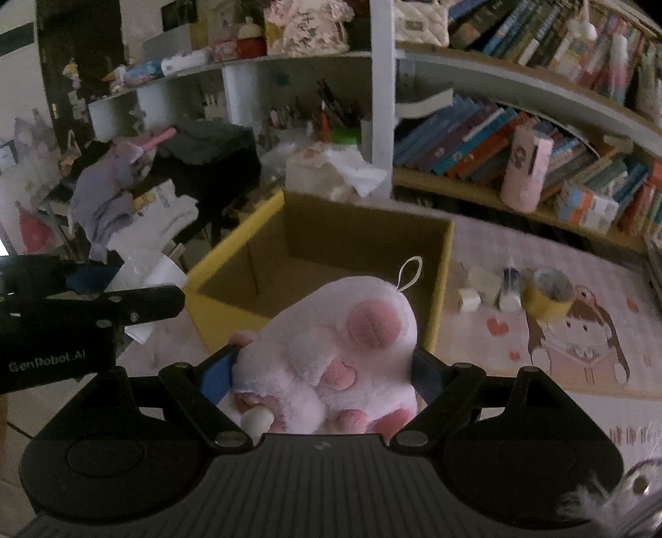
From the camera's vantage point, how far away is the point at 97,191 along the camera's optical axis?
1.950 feet

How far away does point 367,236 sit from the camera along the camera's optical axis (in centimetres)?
41.0

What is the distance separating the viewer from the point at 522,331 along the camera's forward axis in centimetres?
35.6

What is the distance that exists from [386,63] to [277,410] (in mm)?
572

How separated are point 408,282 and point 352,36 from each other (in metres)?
0.51

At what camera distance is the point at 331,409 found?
120 mm

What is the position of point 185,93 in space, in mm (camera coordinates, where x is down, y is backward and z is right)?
(-688, -940, -508)

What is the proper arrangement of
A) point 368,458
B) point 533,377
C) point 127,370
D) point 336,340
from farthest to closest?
point 127,370, point 336,340, point 533,377, point 368,458

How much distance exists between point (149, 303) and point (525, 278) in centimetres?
52.0

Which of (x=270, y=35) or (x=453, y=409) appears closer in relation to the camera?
(x=453, y=409)

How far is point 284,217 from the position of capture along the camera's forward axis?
444 millimetres

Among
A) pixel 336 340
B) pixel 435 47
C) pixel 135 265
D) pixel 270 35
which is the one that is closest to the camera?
pixel 336 340

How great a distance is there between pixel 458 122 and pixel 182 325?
0.64 m

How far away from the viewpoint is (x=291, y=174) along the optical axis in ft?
1.64

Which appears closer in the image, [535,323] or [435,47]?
[535,323]

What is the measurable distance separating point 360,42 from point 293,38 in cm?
14.0

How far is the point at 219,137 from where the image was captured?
710 mm

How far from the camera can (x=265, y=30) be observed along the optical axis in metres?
0.54

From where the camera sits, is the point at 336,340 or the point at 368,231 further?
the point at 368,231

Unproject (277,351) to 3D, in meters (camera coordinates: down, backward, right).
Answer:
(0.031, -0.123, -0.017)

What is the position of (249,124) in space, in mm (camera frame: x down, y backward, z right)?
(-429, -788, -199)

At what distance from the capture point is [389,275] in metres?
0.43

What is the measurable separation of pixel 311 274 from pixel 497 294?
0.911 feet
